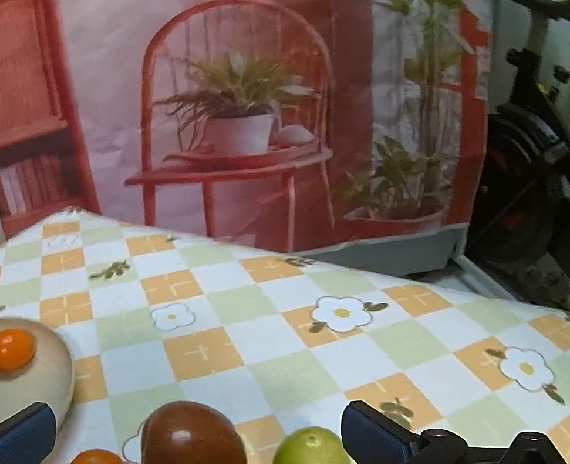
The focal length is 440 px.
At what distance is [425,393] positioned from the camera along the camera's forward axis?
1.019 feet

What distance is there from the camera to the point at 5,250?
0.515 metres

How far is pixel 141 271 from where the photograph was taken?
18.34 inches

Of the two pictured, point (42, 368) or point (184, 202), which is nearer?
point (42, 368)

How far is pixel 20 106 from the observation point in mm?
697

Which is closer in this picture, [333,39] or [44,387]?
[44,387]

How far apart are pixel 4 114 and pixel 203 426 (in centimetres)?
75.4

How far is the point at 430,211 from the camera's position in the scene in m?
1.201

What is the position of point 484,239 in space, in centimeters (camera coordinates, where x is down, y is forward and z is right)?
(0.1, 132.9, 65.5)

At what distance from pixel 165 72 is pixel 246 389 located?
26.64 inches

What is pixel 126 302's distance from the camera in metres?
0.410

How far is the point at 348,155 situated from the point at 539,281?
800mm

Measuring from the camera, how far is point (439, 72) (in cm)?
103.4

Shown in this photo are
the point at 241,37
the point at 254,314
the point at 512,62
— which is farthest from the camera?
the point at 512,62

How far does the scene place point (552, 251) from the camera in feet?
3.744

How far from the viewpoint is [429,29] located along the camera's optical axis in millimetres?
975

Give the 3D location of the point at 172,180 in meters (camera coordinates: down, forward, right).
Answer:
(-0.110, 0.895, -0.232)

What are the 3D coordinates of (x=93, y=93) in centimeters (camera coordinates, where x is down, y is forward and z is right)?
(-27.6, 75.3, -34.9)

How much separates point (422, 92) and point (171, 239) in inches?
31.35

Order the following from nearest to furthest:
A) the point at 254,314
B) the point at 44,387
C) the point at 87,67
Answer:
the point at 44,387
the point at 254,314
the point at 87,67

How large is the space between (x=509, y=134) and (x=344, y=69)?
22.44 inches

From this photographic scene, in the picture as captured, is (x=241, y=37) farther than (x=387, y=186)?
No
